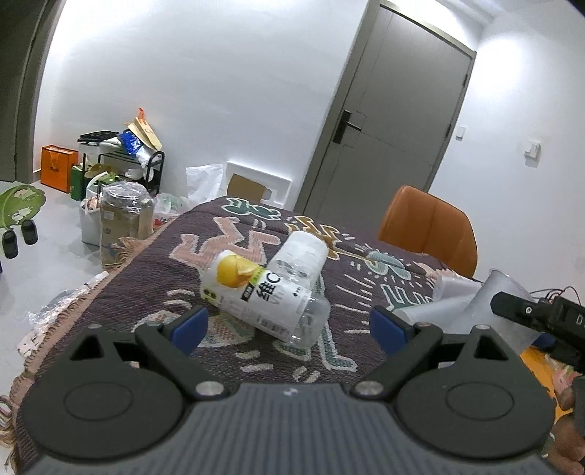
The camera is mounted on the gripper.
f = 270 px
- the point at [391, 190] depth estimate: 1.815 meters
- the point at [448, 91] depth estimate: 1.483 meters
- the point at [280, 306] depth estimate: 0.256 meters
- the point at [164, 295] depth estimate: 0.278 meters
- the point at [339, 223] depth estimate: 1.927 meters
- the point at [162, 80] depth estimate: 1.479 meters
